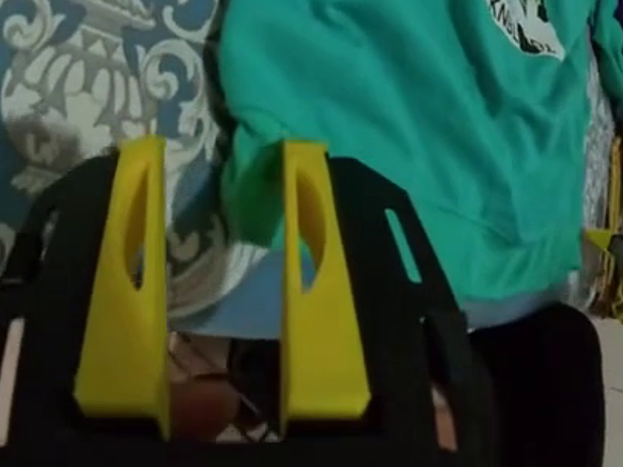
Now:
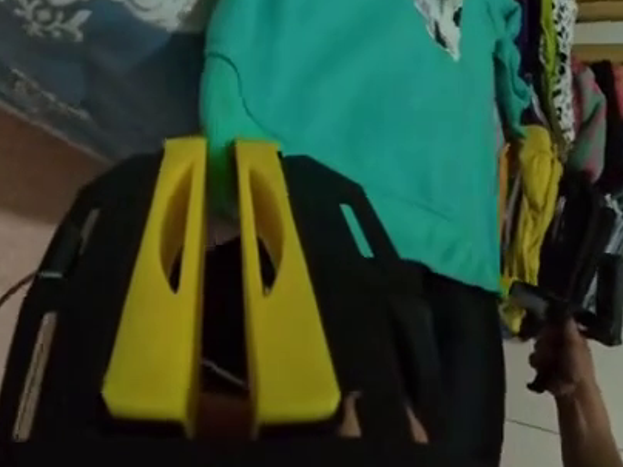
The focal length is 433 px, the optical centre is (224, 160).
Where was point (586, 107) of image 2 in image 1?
out of view
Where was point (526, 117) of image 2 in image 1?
out of view
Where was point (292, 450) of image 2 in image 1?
on the gripper
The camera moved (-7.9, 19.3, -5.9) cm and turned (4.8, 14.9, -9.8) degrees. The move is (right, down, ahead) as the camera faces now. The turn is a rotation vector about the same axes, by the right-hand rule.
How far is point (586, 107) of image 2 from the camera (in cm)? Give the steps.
Match in image 1: out of view, so can't triangulate
Depth: about 129.3 cm
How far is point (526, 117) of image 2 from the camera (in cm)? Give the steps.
Match in image 1: out of view, so can't triangulate
Depth: about 101.6 cm
